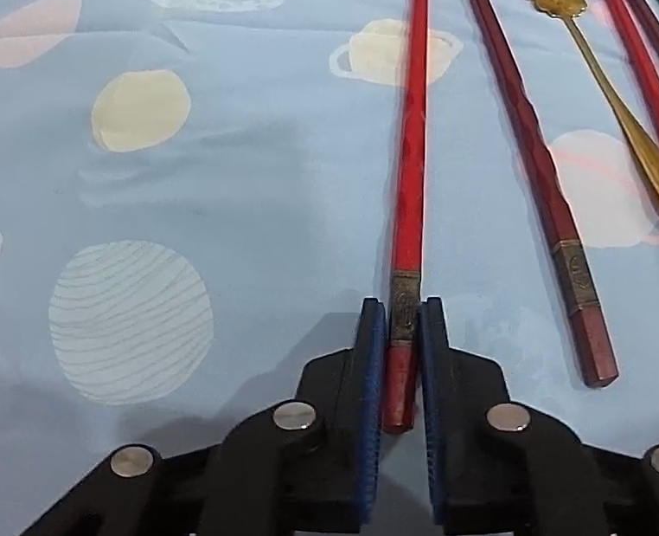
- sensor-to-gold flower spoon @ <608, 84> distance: 16.0 cm.
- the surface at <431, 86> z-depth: 16.2 cm.
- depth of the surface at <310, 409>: 8.6 cm.
